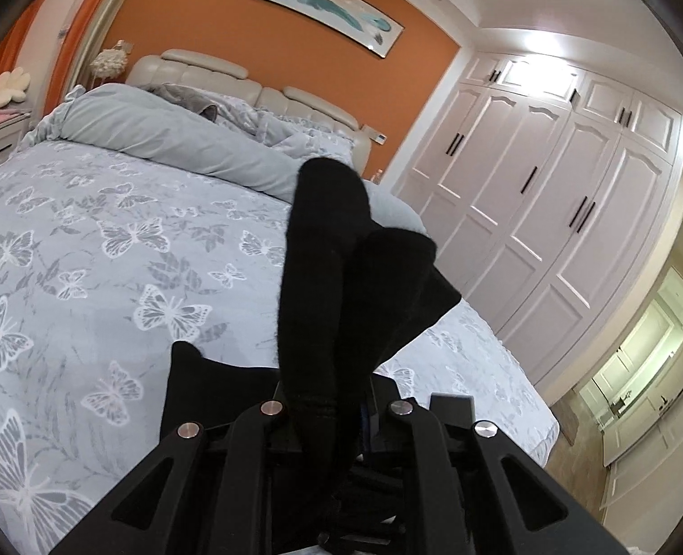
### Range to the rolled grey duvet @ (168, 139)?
Approx. 28.3 in

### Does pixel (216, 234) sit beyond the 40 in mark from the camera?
No

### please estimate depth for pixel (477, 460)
Approx. 2.2 in

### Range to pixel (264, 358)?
Approx. 14.3 in

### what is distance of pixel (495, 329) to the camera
Approx. 58.5 in

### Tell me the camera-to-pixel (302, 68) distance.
Approx. 62.7 in

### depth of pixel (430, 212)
Approx. 84.5 in

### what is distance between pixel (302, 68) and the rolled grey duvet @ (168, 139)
Approx. 55.8 in

